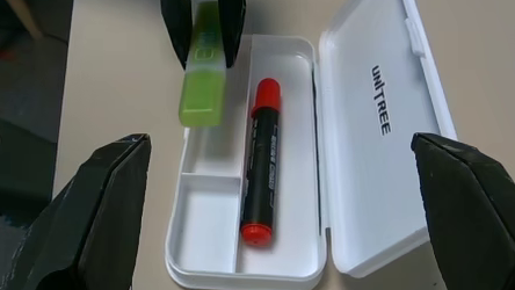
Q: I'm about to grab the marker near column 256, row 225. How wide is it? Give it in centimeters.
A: Roughly 1.7 cm.
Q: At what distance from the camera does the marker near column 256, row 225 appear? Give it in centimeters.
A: Roughly 24.7 cm.
